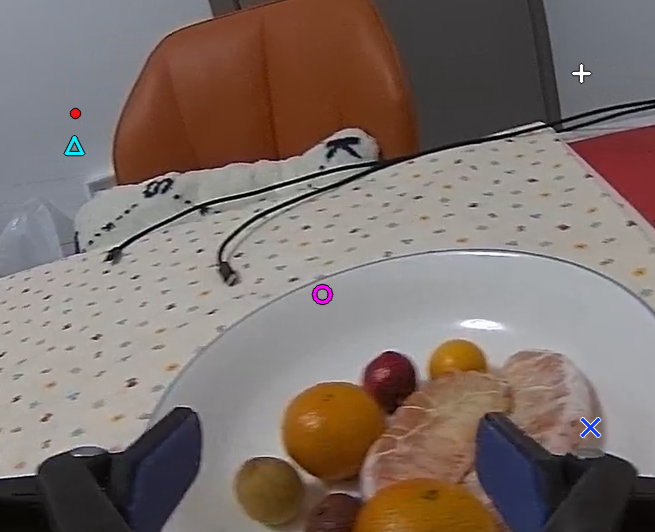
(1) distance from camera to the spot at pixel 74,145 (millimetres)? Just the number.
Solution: 1745
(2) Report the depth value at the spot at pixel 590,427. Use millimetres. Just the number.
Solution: 212
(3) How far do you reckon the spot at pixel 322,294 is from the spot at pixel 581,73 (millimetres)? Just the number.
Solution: 1462
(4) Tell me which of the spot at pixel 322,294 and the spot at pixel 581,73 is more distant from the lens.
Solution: spot at pixel 581,73
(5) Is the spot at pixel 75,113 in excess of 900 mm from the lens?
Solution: yes
